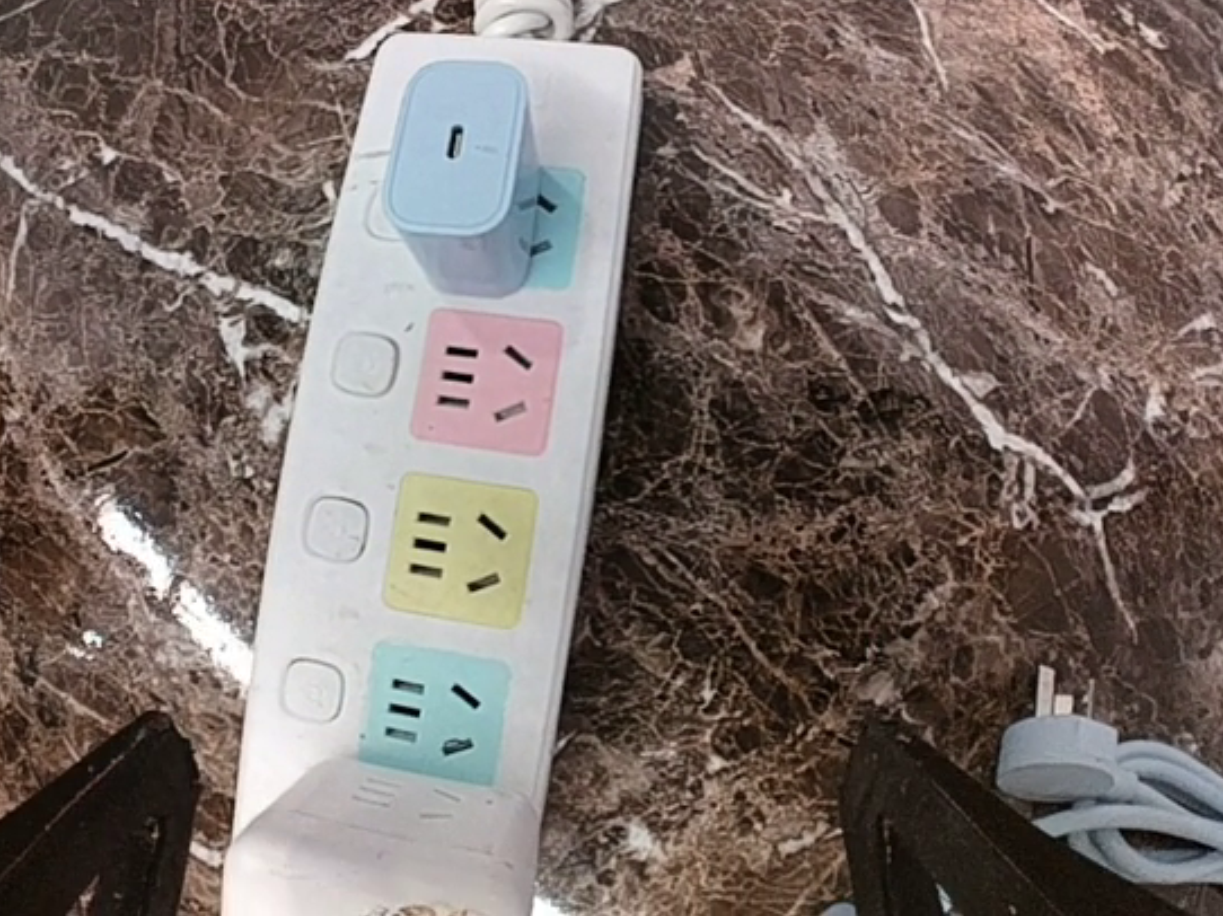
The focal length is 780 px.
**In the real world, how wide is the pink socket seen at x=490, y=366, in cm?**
Approx. 3.3 centimetres

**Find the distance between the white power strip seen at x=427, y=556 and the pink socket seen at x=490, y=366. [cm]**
Approx. 4.9 centimetres

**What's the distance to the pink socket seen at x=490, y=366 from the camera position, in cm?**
Approx. 19.0 centimetres

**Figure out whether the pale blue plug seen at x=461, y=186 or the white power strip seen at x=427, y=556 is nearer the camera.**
The pale blue plug

